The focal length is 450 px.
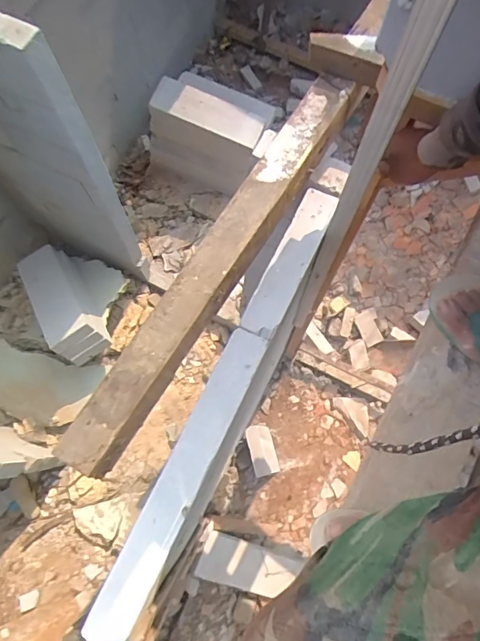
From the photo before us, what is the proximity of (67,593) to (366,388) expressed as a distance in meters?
2.026

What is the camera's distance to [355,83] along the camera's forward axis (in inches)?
35.58

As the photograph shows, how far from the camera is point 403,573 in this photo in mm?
243

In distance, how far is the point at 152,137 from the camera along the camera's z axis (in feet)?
8.821

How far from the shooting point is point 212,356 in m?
2.758

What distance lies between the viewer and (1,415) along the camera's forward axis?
2.392 metres

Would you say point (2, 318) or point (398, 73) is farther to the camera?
point (2, 318)

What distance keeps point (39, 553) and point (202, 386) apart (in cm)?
124.0

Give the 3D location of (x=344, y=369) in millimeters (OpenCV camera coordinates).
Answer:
(633, 297, 2723)

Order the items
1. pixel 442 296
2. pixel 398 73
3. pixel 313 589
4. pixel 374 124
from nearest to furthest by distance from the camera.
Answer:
pixel 313 589
pixel 398 73
pixel 374 124
pixel 442 296

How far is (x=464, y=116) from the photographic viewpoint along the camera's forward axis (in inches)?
21.65

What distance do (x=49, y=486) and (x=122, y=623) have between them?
2.089 m

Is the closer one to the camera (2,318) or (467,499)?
(467,499)

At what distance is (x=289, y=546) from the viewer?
247.2cm

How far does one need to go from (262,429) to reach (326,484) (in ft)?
1.619

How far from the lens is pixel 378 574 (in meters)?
0.243

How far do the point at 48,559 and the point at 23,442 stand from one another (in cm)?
69.8

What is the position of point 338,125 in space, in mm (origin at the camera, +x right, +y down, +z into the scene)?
(207, -410, 947)

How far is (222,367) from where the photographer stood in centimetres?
86.4

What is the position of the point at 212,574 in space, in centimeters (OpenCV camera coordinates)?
(-13.3, 125.0, 221.8)

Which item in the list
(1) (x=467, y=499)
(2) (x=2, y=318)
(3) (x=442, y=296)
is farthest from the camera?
(2) (x=2, y=318)

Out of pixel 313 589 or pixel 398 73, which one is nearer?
pixel 313 589

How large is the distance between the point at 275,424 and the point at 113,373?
6.746ft
